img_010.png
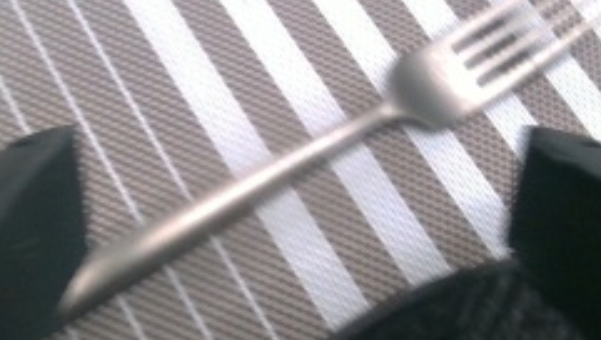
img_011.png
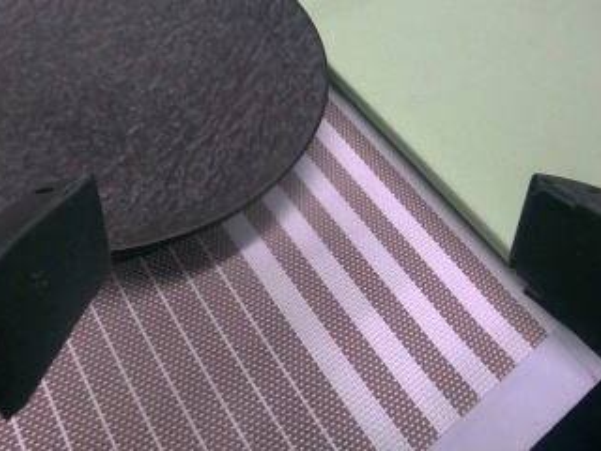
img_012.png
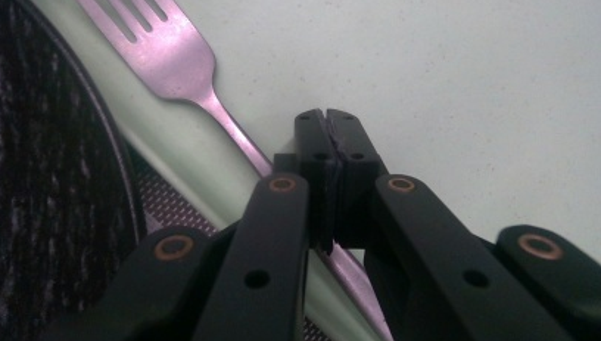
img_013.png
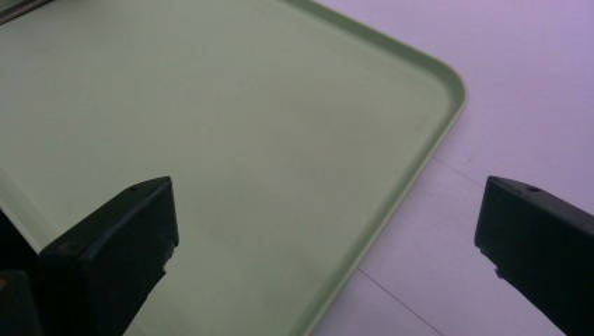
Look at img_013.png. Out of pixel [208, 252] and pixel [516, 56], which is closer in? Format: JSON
{"value": "pixel [208, 252]"}
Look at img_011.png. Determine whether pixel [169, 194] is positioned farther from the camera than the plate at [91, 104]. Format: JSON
{"value": false}
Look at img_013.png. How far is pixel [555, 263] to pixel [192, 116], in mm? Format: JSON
{"value_mm": 215}
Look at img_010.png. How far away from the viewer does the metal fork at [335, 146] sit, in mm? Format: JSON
{"value_mm": 136}
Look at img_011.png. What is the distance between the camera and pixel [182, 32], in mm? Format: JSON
{"value_mm": 223}
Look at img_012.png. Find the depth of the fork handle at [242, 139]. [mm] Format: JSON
{"value_mm": 105}
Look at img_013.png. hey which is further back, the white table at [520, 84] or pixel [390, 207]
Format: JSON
{"value": "white table at [520, 84]"}
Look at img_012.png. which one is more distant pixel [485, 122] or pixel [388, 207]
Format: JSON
{"value": "pixel [485, 122]"}
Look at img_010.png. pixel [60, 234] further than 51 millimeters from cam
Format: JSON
{"value": true}
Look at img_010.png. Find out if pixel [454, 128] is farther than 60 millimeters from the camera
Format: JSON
{"value": true}
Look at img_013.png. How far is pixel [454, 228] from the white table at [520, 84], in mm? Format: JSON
{"value_mm": 142}
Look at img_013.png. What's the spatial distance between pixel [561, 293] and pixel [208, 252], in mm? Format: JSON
{"value_mm": 158}
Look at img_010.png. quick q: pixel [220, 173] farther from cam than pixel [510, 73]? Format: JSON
{"value": false}
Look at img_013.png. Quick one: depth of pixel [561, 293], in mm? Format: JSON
{"value_mm": 70}
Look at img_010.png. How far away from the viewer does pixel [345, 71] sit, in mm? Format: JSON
{"value_mm": 143}
